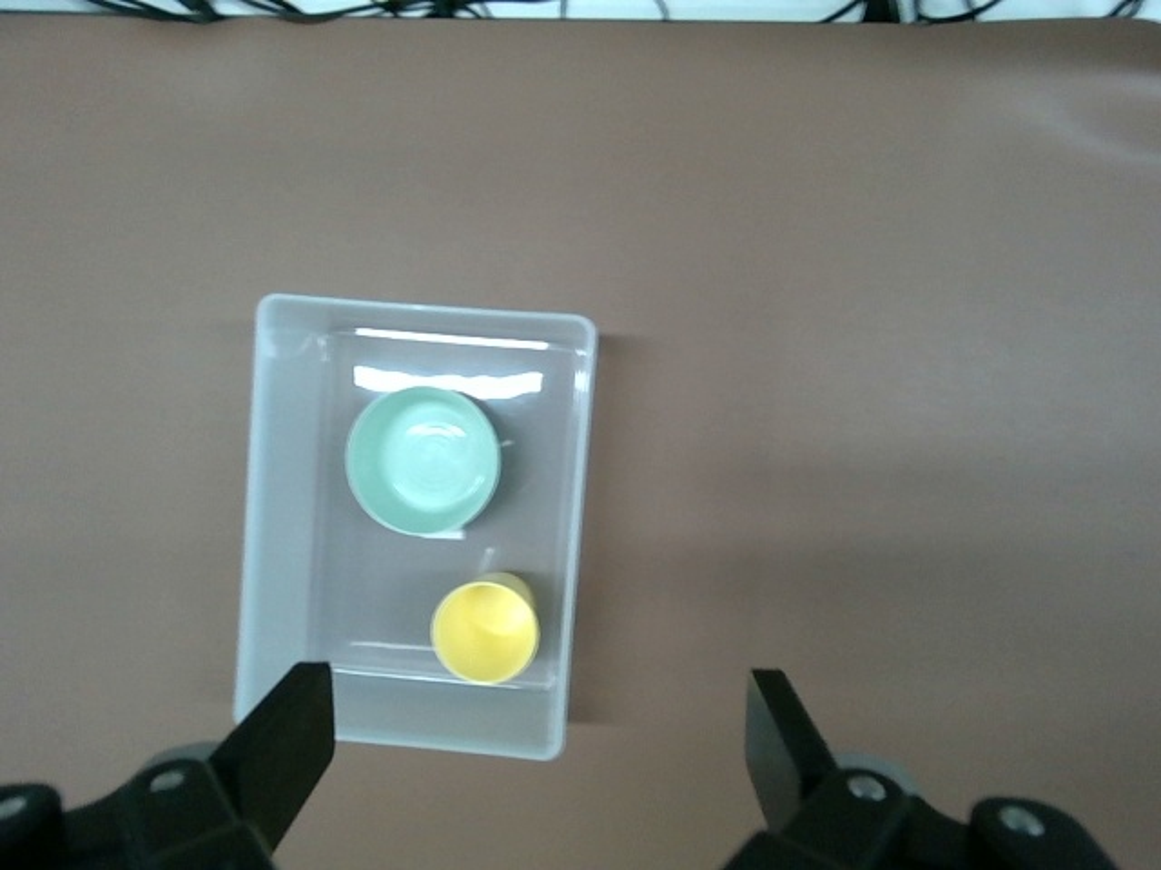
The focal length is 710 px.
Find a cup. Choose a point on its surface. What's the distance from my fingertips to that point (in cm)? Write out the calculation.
Where the fingertips would meet: pixel (542, 708), depth ~ 16.4 cm
Cup: pixel (485, 629), depth ~ 55.7 cm
Forward = object depth - fingertip depth = 55.7 - 16.4 = 39.3 cm
Right of the fingertips ~ -7.0 cm
Down from the fingertips ~ 8.6 cm
Total distance = sqrt(forward**2 + right**2 + down**2) = sqrt(39.3**2 + (-7.0)**2 + 8.6**2) = 40.8 cm
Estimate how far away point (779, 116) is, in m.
0.59
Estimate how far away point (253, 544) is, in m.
0.52
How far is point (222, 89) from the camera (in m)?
0.60
